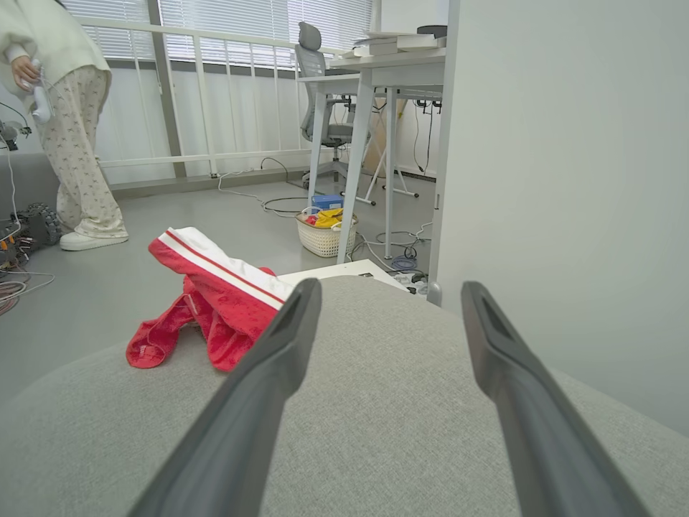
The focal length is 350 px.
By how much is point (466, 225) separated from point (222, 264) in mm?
497

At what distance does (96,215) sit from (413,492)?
80.21 inches

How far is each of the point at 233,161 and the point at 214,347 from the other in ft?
9.202

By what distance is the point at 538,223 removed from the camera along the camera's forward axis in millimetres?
563

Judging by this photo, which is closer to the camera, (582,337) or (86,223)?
(582,337)

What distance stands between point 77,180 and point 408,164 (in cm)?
216.4

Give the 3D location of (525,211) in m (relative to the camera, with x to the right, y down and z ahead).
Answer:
(0.311, -0.081, 0.579)

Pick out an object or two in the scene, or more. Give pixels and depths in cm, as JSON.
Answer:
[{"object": "grey partition wall", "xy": [636, 179], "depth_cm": 42.8}, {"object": "person", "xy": [70, 108], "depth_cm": 158.6}]

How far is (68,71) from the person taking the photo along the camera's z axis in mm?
1516

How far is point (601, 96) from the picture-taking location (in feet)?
1.446

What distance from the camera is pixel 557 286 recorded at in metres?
0.561

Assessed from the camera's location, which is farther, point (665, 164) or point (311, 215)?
point (311, 215)

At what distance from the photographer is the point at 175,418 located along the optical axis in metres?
0.336

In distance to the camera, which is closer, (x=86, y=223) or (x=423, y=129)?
(x=86, y=223)

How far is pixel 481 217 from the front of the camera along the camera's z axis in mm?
661

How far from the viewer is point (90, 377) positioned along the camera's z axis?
0.407 m

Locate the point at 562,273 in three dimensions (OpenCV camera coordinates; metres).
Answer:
(0.359, 0.026, 0.547)

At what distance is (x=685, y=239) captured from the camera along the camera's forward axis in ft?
1.303
